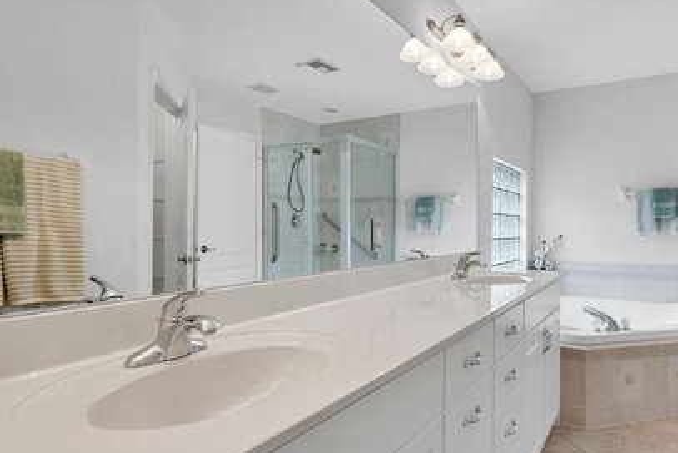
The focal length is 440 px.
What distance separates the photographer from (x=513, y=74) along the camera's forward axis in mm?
3161

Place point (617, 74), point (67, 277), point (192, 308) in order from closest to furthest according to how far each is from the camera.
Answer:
point (67, 277) → point (192, 308) → point (617, 74)

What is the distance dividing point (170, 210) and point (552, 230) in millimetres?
3351

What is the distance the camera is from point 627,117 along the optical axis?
126 inches

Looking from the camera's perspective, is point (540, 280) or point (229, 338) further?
point (540, 280)

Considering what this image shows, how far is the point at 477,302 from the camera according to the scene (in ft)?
4.57

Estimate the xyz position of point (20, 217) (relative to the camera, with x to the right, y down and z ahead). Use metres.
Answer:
(-0.51, -0.01, 0.83)

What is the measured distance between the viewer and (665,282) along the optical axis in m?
3.02

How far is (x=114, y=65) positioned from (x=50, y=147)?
208 mm

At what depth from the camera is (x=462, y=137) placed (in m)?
2.23

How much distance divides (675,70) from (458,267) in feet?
8.54

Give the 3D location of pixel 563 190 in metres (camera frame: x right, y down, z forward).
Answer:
(1.96, -0.31, 3.51)

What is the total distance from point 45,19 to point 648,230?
363 centimetres

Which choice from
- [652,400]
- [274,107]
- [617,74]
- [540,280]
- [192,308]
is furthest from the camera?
[617,74]

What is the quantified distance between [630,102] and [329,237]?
10.1ft

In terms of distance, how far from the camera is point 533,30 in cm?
252

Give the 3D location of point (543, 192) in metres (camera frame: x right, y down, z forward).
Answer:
(1.83, -0.30, 3.61)

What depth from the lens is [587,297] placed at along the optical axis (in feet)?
11.0

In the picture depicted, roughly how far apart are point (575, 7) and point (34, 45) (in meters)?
2.45

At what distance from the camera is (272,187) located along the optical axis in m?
1.36

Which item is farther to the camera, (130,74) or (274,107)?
(274,107)

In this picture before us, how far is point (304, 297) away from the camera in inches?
53.7

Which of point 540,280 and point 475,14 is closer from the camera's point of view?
point 540,280
